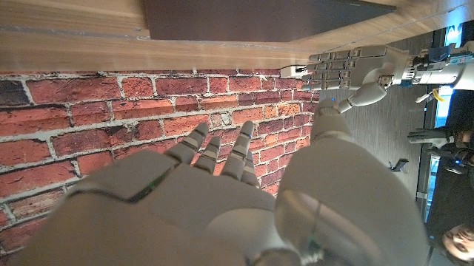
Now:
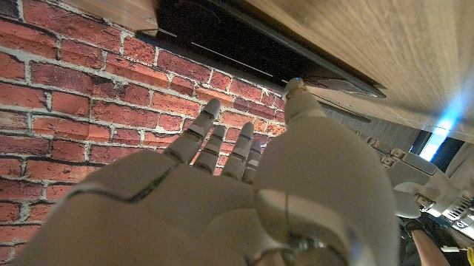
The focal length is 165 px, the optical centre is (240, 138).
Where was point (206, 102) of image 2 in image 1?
[212, 111]
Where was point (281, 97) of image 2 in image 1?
[279, 77]
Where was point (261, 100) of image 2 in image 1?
[262, 87]
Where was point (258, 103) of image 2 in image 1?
[261, 91]
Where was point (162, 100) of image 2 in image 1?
[174, 125]
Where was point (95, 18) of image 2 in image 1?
[91, 75]
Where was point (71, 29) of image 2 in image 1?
[75, 94]
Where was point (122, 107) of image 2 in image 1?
[141, 146]
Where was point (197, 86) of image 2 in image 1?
[199, 98]
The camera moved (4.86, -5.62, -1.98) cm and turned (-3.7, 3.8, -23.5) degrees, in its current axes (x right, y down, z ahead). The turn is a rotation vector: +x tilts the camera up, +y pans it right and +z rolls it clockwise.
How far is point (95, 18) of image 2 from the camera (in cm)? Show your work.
Same point in image 1: (91, 75)
Lens distortion: small, but non-square pixels can throw off triangulation
Estimated depth ≈ 45.3 cm
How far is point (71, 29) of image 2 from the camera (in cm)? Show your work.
Same point in image 1: (75, 94)
Lens distortion: small, but non-square pixels can throw off triangulation
Estimated depth ≈ 44.2 cm
